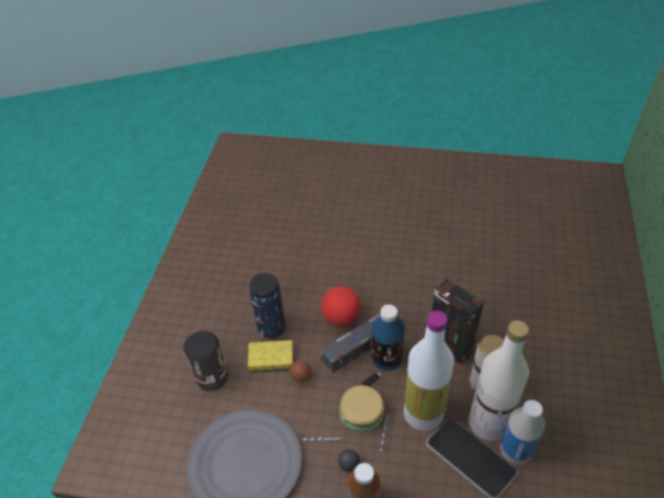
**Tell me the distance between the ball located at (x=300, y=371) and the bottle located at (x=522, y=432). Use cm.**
The distance is about 43 centimeters.

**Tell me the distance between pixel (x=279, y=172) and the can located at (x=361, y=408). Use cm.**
The distance is about 76 centimeters.

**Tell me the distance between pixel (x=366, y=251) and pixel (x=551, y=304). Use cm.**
The distance is about 43 centimeters.

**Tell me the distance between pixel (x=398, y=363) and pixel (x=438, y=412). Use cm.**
The distance is about 16 centimeters.

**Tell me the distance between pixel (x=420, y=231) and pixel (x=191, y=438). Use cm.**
The distance is about 72 centimeters.

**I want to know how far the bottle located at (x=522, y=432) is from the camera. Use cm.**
Around 106 centimeters.

